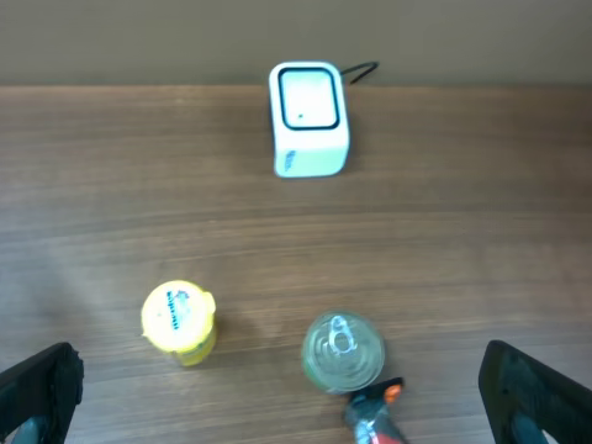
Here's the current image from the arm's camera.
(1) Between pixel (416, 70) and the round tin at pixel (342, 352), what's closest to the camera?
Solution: round tin at pixel (342, 352)
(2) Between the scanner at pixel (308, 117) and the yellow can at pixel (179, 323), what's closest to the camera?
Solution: yellow can
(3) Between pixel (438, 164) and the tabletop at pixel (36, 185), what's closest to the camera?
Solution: tabletop at pixel (36, 185)
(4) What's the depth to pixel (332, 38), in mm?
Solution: 568
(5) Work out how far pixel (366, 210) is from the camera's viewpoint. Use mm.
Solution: 508
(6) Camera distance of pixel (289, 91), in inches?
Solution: 19
